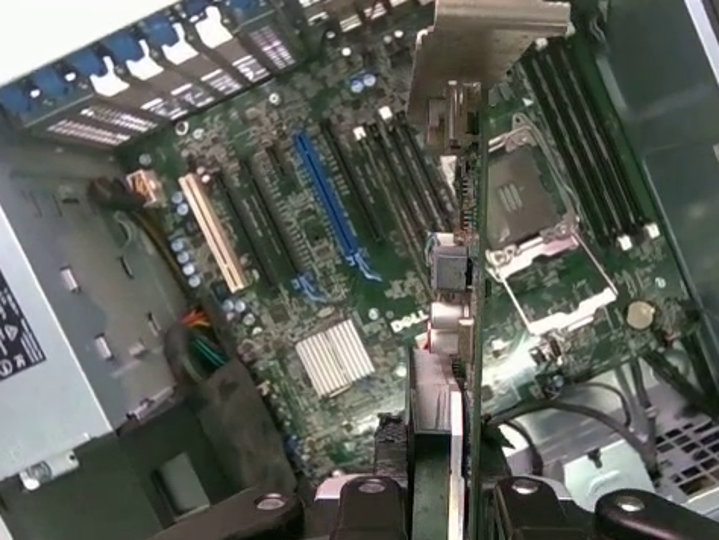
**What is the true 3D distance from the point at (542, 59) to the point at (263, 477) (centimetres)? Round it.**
33cm

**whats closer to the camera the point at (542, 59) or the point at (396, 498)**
The point at (396, 498)

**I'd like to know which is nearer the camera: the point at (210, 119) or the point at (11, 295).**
The point at (11, 295)

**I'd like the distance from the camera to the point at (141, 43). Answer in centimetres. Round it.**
31cm

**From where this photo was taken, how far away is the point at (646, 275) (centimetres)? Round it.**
41cm

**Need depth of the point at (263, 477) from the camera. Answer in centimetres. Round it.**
37cm

